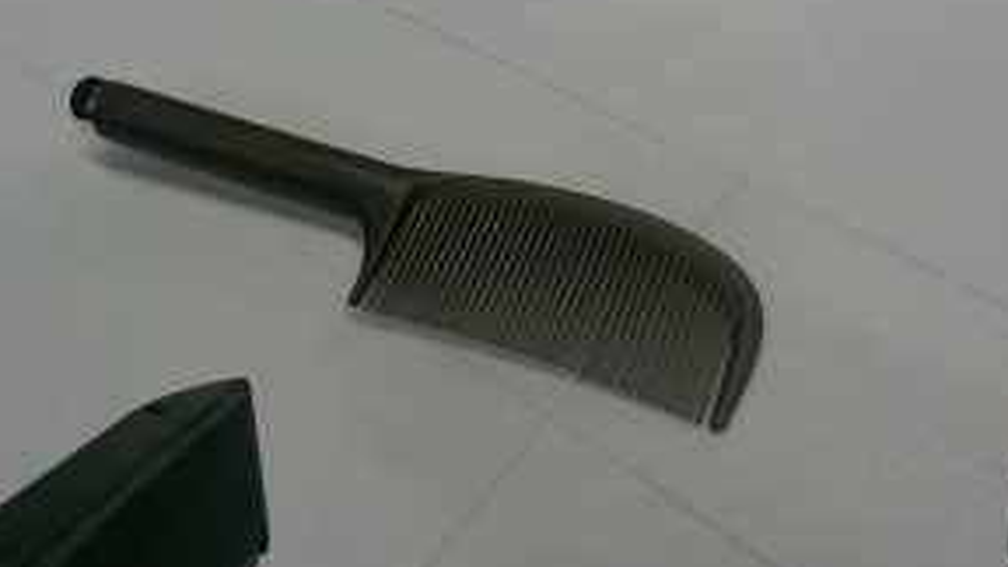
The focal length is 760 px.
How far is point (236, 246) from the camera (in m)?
0.23
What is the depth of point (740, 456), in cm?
18.7
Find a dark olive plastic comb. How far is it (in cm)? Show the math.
Position in the image: (526, 267)
Edge pixels: (383, 314), (432, 172)
Span in pixels = √((432 - 383)² + (314 - 172)²) = 150 px
Physical span ≈ 4.4 cm
Depth = focal length × physical span / span in pixels = 760 × 4.4 / 150 = 22.3 cm
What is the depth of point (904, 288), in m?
0.20
